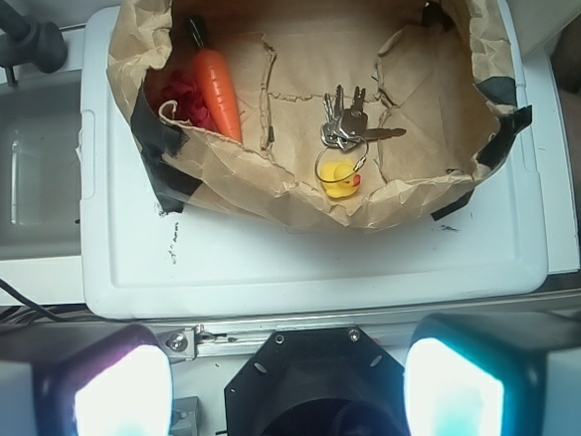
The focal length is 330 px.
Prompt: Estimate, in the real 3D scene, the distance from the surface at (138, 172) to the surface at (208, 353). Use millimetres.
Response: 171

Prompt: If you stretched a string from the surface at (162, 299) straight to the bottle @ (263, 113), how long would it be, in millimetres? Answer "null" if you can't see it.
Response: null

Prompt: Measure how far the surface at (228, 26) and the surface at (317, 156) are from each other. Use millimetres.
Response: 145

